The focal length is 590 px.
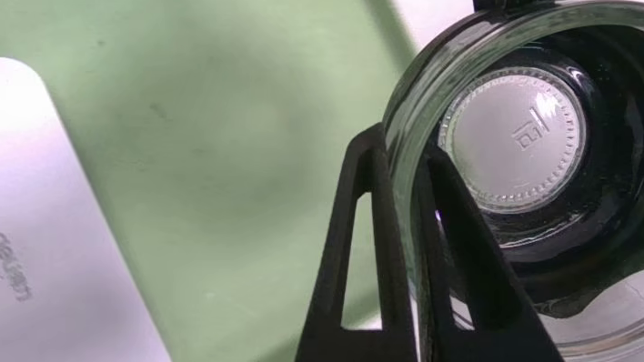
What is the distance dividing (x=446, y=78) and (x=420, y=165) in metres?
0.023

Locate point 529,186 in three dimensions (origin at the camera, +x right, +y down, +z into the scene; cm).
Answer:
(6.6, 0.2, 18.2)

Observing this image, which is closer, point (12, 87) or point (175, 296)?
point (12, 87)

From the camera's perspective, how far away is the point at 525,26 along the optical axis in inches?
5.76

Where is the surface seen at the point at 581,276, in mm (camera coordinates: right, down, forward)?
(79, 29, 176)

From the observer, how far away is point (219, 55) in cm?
23.9

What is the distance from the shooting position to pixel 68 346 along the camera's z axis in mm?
190

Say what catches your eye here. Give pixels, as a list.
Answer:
- clear glass bowl (582, 175)

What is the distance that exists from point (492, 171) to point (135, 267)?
5.38 inches

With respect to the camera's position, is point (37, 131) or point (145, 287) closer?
point (37, 131)

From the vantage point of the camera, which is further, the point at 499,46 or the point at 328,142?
the point at 328,142

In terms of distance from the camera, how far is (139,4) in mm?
231

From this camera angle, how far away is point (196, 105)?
235 millimetres

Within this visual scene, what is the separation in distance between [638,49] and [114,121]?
18.2 cm

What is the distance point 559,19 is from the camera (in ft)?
0.481

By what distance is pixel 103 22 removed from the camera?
0.743ft

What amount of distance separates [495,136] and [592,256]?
0.047m

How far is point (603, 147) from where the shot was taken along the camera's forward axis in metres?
0.179
